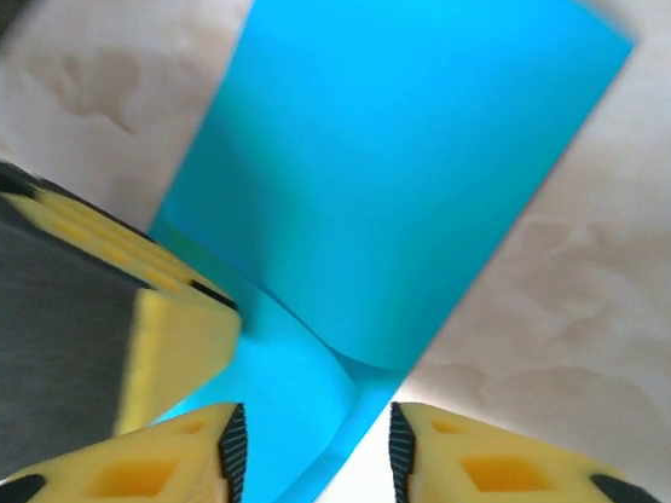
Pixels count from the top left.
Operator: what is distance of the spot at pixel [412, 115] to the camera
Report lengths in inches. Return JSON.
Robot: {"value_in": 4.9}
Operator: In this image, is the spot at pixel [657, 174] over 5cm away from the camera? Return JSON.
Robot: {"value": true}
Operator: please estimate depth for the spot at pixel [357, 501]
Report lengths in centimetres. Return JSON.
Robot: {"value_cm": 13.3}
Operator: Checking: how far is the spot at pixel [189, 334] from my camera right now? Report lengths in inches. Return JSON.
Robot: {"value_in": 4.4}
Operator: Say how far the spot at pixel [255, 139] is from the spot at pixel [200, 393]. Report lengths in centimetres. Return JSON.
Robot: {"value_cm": 8.2}
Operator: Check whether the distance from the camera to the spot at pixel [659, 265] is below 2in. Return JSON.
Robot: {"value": false}
